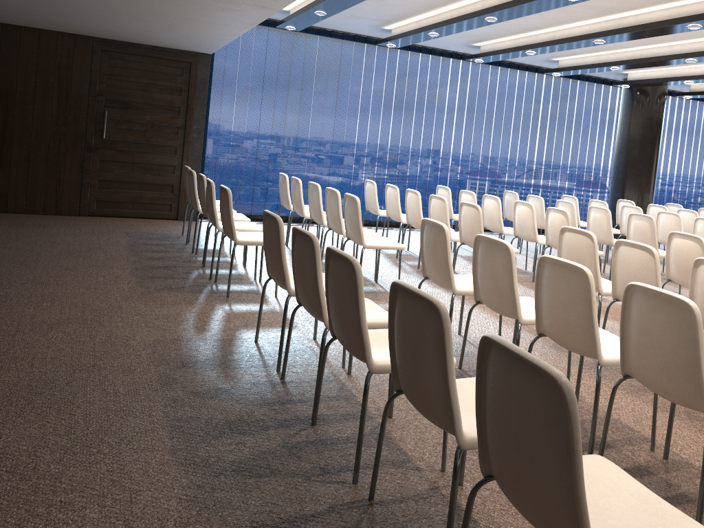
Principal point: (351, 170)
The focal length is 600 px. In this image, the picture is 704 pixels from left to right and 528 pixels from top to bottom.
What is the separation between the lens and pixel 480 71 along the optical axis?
10.8 metres

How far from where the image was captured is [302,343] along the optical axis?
13.2ft

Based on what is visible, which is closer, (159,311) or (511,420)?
(511,420)

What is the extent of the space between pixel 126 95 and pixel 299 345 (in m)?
5.68

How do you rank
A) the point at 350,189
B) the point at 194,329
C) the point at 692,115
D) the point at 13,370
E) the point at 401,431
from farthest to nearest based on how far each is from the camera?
the point at 692,115, the point at 350,189, the point at 194,329, the point at 13,370, the point at 401,431

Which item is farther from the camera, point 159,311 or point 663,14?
point 663,14

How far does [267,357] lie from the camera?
370 cm

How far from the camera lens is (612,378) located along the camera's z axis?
395 centimetres

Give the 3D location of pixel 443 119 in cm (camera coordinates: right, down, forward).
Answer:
(160, -90, 1059)

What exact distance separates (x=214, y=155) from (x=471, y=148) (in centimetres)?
457

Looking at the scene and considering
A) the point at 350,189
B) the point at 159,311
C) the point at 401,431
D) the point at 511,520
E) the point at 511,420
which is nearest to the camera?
the point at 511,420

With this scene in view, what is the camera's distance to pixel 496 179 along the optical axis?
11.1 m

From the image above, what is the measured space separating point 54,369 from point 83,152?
5.60 metres

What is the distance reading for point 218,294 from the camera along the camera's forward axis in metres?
5.02

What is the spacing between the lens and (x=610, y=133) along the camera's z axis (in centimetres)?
1204

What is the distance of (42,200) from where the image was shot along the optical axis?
808 cm

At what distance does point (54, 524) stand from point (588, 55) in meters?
9.48

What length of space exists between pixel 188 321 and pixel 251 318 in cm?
46

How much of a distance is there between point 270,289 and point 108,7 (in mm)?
3220

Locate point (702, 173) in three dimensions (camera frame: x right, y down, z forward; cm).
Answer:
(763, 6, 1310)

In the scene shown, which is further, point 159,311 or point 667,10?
point 667,10

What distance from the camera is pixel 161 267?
18.9ft

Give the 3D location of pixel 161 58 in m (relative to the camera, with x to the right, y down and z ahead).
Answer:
(-2.68, -1.59, 8.51)
